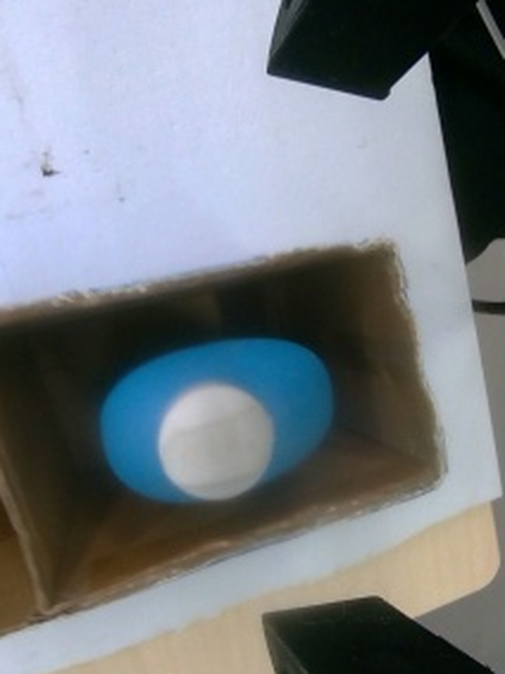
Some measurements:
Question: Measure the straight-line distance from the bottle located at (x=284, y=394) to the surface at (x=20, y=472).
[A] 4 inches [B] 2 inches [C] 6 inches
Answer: A

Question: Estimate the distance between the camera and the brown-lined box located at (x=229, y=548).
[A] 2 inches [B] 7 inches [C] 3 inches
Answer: B

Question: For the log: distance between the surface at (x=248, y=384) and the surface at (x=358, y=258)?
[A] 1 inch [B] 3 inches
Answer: B

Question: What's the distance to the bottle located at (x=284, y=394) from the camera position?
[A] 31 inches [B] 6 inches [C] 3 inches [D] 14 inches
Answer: B

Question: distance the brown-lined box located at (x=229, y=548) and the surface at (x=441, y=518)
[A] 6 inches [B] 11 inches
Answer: B

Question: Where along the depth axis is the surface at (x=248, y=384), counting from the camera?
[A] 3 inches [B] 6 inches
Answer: B

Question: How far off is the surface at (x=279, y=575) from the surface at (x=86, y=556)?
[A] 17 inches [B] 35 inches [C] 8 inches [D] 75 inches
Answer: C

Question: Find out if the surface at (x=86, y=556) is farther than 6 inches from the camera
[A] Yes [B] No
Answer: A

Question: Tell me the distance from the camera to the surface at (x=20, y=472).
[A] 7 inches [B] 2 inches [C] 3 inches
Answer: A

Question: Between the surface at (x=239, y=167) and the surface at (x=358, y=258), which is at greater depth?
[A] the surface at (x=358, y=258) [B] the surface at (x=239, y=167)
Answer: B

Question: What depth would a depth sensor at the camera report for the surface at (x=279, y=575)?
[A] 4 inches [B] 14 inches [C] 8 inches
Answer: B

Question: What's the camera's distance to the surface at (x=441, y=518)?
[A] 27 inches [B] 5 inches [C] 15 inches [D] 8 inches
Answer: C

